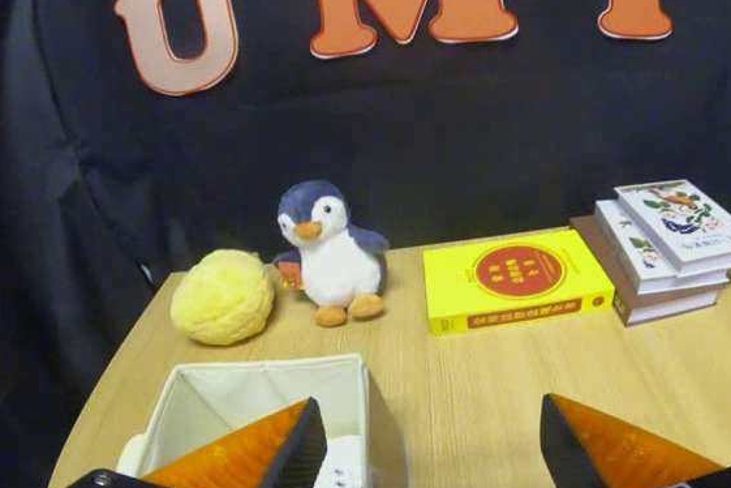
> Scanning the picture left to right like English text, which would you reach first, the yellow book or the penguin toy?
The penguin toy.
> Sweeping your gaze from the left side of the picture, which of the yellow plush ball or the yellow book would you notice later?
The yellow book.
